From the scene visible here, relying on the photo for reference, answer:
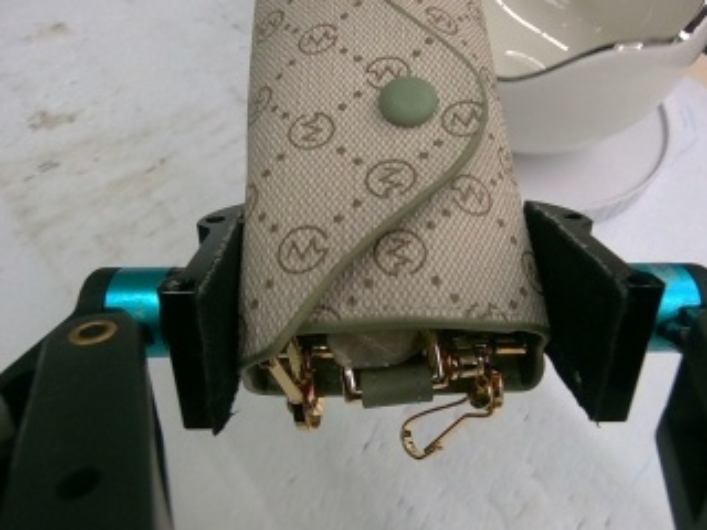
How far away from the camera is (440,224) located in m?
0.087

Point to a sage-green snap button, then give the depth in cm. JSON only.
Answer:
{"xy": [407, 100], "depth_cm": 9.1}

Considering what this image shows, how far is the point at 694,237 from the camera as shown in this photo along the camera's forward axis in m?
0.238

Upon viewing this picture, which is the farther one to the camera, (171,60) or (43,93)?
(171,60)

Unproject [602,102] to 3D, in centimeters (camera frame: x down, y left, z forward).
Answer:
(-5.9, -9.0, 17.3)

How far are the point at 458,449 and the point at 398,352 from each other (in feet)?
0.339

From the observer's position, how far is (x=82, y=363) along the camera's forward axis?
0.207 feet

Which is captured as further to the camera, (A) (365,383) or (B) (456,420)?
(B) (456,420)

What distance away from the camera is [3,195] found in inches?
8.17

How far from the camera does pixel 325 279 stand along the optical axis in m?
0.084

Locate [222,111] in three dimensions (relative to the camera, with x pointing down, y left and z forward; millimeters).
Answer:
(-79, 68, 248)

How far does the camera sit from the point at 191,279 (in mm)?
77

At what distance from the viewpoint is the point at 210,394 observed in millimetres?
78

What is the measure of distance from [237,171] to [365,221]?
0.156m

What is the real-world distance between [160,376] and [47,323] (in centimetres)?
4.9

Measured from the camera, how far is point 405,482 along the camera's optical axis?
0.538 feet

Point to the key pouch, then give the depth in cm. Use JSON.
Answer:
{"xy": [381, 186], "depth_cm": 8.9}

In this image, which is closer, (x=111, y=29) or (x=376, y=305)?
(x=376, y=305)

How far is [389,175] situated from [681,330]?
2.21 inches

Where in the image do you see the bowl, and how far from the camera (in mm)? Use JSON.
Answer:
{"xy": [591, 78], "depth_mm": 163}
